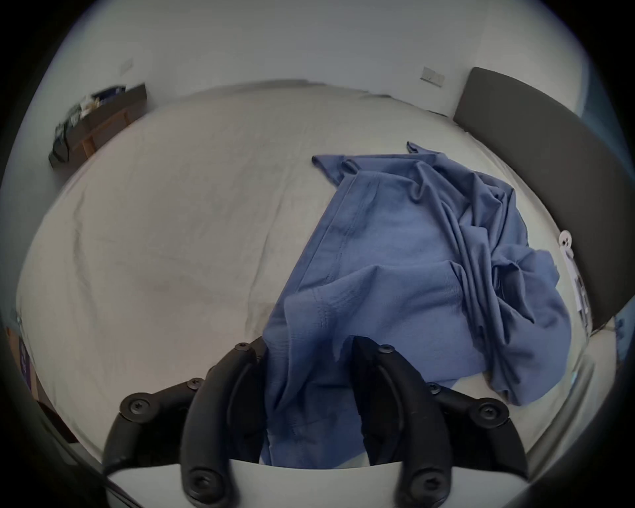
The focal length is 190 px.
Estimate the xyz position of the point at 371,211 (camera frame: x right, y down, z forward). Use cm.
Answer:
(5.7, -4.7, 19.1)

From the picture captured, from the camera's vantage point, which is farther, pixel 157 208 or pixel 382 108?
pixel 382 108

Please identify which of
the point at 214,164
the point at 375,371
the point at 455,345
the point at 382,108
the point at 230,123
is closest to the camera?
the point at 375,371

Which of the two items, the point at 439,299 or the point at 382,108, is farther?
the point at 382,108

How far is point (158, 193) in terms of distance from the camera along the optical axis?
192 millimetres

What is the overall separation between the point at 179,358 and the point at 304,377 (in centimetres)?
8.7

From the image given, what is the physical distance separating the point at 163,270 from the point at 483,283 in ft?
1.014

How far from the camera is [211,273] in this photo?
0.431 ft

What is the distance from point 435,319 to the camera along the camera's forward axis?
5.56 inches

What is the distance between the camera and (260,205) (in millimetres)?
176

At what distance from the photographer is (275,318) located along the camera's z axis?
11.2cm

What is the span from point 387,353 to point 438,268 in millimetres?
105

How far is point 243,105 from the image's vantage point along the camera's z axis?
1.527 feet

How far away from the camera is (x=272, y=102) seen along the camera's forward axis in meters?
0.464

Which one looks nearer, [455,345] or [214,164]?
[455,345]

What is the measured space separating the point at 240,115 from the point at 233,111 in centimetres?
7.5

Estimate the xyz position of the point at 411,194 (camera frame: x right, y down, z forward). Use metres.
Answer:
(0.119, -0.078, 0.214)

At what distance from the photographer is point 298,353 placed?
0.325ft

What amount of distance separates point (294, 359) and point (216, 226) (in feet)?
0.443

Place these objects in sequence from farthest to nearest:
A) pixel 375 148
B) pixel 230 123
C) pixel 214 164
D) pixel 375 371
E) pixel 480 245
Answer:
pixel 230 123
pixel 375 148
pixel 214 164
pixel 480 245
pixel 375 371

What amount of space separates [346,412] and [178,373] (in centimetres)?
12.0

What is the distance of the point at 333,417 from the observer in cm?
9.9

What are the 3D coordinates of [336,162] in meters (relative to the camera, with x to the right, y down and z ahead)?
(0.023, -0.114, 0.214)
